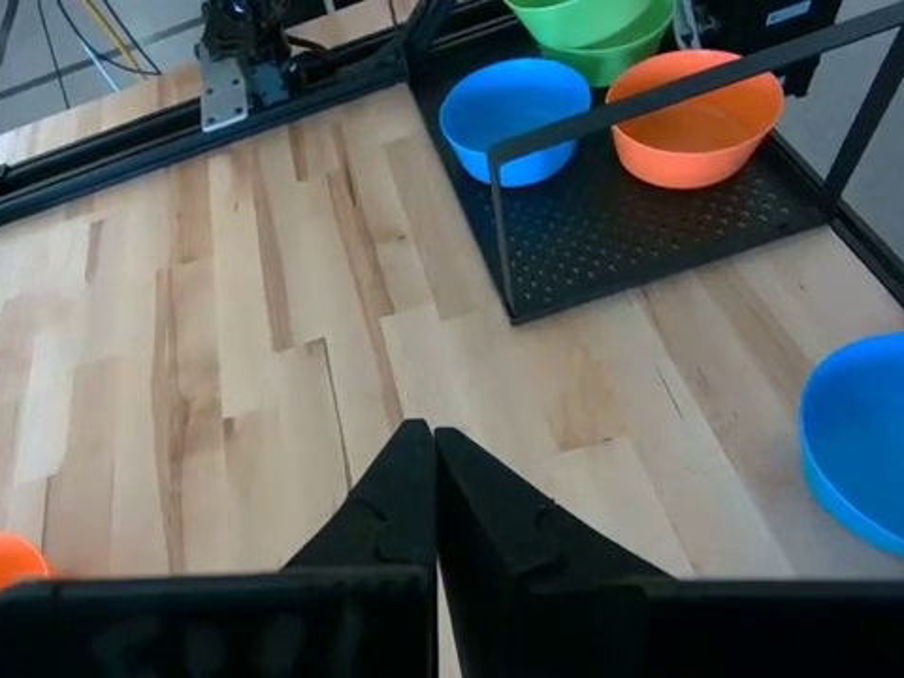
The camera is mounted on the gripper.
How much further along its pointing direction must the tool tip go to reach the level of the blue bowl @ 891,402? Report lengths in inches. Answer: 8.4 in
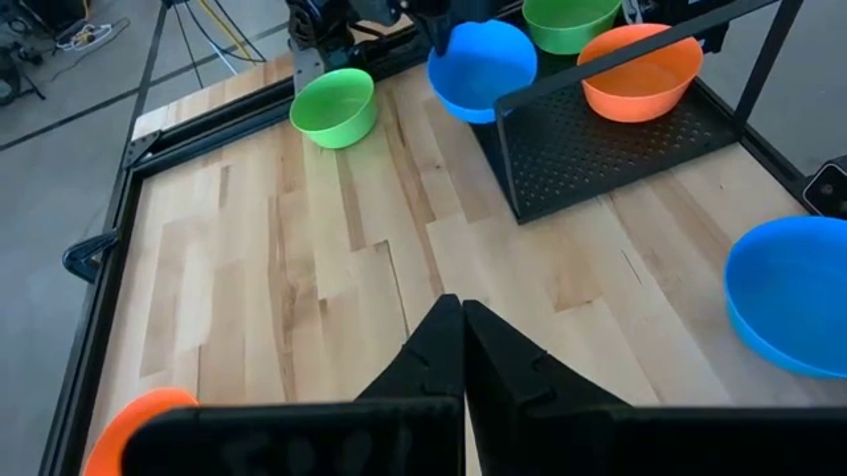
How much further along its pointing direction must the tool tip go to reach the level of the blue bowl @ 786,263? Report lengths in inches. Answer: 8.5 in
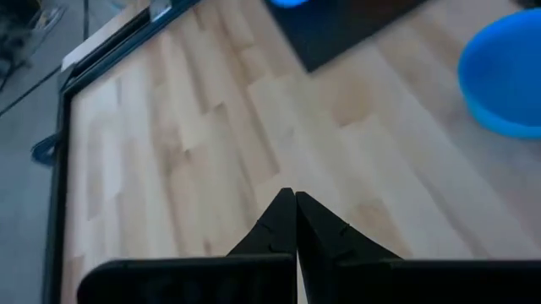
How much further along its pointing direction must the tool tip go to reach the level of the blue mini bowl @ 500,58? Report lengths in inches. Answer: 7.5 in
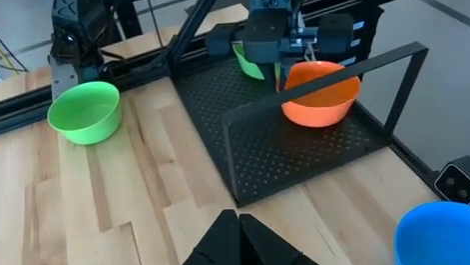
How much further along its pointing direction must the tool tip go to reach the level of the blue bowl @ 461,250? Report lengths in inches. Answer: 7.8 in
